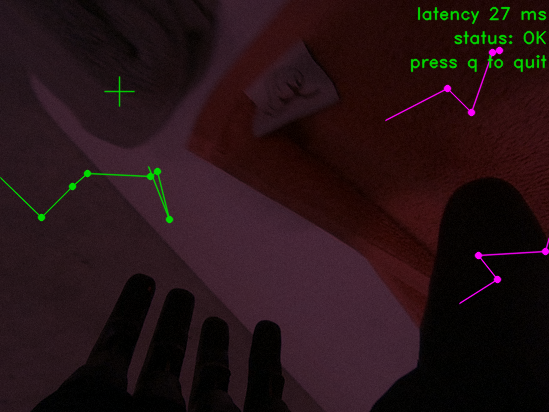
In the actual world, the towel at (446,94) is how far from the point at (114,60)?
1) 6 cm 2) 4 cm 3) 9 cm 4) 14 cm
4) 14 cm
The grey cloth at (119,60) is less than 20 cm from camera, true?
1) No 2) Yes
2) Yes
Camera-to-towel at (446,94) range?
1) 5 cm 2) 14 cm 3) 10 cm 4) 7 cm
2) 14 cm
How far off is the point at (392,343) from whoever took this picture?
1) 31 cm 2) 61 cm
1) 31 cm
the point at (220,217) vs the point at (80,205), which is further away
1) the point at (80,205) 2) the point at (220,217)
1) the point at (80,205)
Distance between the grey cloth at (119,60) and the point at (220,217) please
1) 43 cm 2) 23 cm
2) 23 cm
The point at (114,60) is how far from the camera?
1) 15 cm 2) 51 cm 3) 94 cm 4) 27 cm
1) 15 cm
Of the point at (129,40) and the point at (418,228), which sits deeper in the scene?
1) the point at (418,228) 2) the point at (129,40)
1) the point at (418,228)
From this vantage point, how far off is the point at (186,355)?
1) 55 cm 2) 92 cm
1) 55 cm
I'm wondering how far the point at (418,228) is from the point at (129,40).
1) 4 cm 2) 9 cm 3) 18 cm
3) 18 cm
